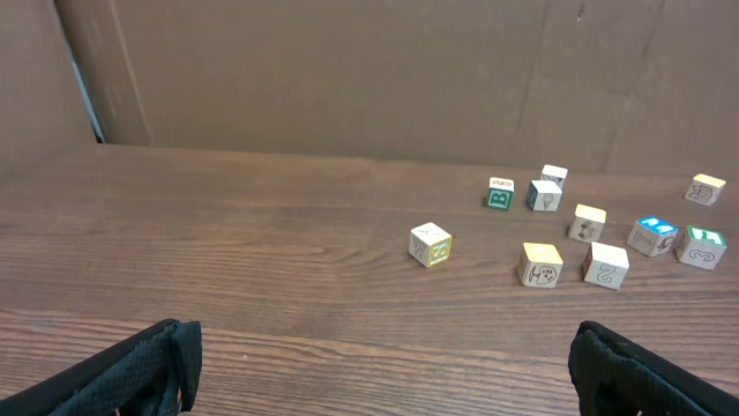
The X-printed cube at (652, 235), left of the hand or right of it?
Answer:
right
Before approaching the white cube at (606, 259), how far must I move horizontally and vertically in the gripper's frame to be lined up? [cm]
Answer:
right by 22.3, then down by 12.6
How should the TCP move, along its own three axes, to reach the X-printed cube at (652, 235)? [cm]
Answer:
right by 30.2, then down by 12.8, then forward by 27.5
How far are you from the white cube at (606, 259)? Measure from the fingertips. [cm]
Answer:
34.1
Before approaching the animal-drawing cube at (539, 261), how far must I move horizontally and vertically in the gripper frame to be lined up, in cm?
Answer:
right by 15.7, then down by 12.5
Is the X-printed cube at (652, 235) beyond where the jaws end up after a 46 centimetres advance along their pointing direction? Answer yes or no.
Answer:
no
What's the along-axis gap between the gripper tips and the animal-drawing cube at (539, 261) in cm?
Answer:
22.0
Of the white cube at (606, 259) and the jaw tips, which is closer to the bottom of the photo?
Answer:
the jaw tips
